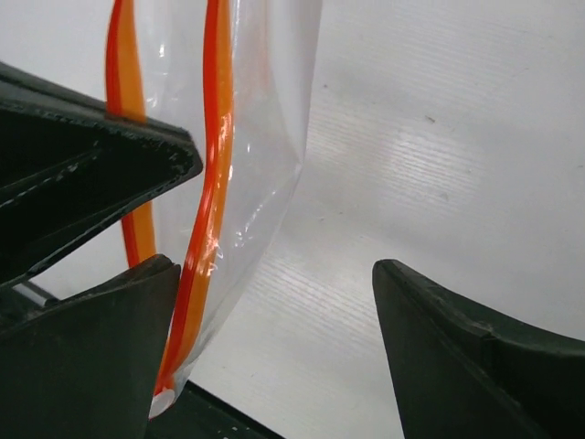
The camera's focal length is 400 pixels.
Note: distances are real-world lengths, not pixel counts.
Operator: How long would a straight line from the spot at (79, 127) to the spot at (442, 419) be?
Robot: 5.2 in
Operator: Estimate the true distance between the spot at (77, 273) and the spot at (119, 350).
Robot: 14.9 in
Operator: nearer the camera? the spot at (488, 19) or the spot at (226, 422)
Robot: the spot at (488, 19)
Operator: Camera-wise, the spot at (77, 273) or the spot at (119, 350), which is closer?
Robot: the spot at (119, 350)
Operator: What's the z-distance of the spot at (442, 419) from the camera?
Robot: 3.4 in
